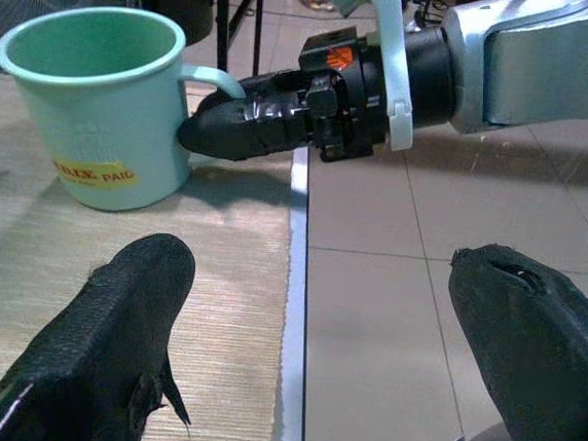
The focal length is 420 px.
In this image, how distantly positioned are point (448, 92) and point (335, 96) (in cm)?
5.4

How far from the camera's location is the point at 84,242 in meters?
0.214

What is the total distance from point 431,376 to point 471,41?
32.41 inches

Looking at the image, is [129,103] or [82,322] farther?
[129,103]

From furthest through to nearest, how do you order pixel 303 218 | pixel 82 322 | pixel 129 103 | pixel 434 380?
pixel 434 380, pixel 303 218, pixel 129 103, pixel 82 322

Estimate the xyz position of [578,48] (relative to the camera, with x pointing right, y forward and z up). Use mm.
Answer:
(115, 171, 70)

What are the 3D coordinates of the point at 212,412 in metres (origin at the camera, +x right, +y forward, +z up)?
(-0.032, 0.163, -0.076)

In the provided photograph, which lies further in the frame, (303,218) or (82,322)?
(303,218)

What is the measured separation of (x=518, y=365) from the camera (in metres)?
0.075

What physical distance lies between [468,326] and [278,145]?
0.483 ft

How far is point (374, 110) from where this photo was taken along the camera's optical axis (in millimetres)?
200

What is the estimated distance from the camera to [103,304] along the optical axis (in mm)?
65

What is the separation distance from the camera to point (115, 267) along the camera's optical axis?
76 mm

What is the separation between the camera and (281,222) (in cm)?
23.4

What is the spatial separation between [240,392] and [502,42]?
18.3cm

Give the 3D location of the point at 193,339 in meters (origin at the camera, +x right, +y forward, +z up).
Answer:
(-0.045, 0.183, -0.053)

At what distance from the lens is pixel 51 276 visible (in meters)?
0.198

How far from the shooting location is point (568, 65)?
17.5cm

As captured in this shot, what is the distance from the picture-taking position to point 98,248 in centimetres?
21.2

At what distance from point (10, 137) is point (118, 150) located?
0.372 ft

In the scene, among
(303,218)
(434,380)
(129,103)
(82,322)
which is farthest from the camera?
(434,380)

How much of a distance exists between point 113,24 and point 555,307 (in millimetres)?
245

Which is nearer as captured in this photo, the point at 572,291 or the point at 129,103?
the point at 572,291
